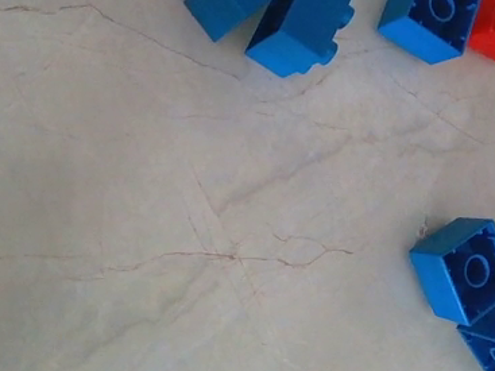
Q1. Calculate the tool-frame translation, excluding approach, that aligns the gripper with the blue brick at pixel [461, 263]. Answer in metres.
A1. Right by 0.084m and down by 0.061m.

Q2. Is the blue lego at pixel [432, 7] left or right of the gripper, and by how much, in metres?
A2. Right by 0.077m.

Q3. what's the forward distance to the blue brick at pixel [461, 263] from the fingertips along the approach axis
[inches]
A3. Approximately 3.9in.

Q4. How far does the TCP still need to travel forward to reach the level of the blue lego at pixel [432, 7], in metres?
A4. Approximately 0.158m.

